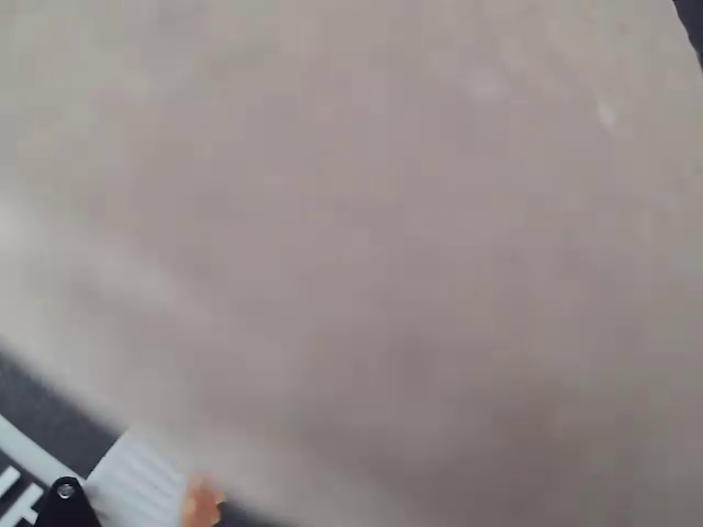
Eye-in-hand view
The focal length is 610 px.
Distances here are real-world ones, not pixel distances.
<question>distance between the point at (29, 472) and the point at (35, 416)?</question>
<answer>I'd say 5.2 centimeters.</answer>
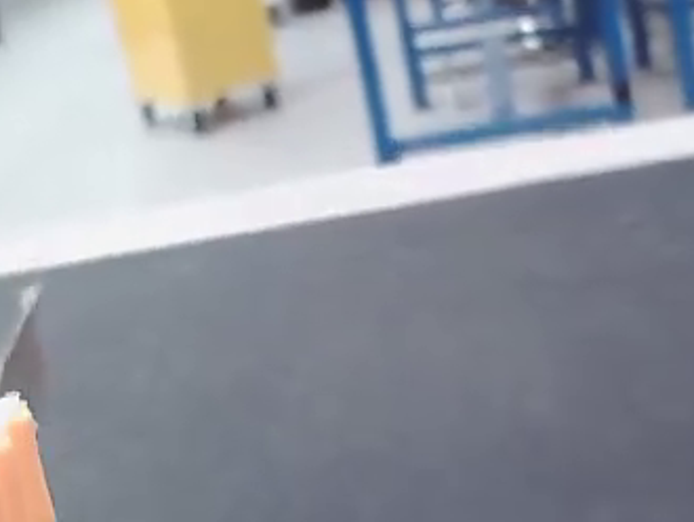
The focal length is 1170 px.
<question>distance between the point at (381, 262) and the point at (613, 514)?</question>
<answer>I'd say 40.0 centimeters.</answer>
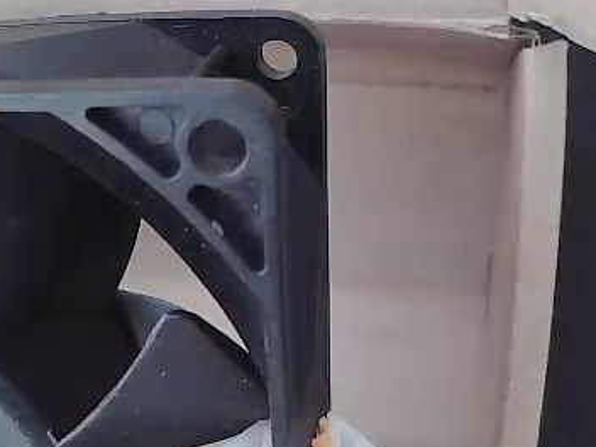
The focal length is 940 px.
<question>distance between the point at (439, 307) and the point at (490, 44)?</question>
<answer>I'd say 6.4 centimeters.</answer>
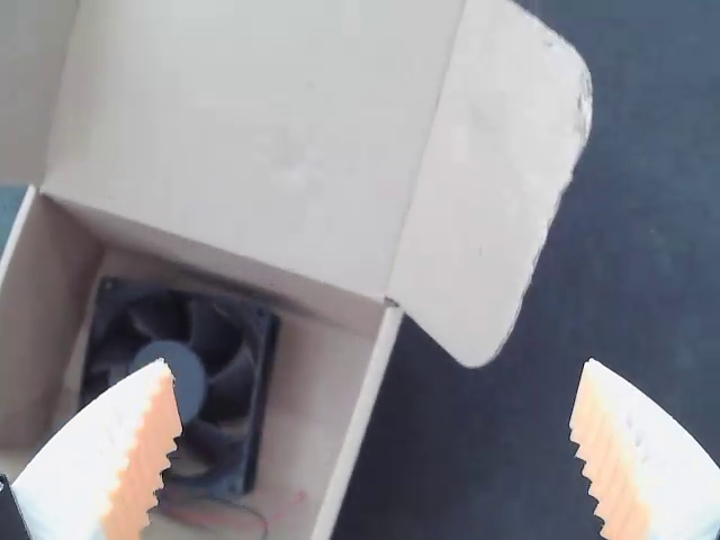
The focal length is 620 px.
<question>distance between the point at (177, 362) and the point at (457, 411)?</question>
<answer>I'd say 14.1 centimeters.</answer>
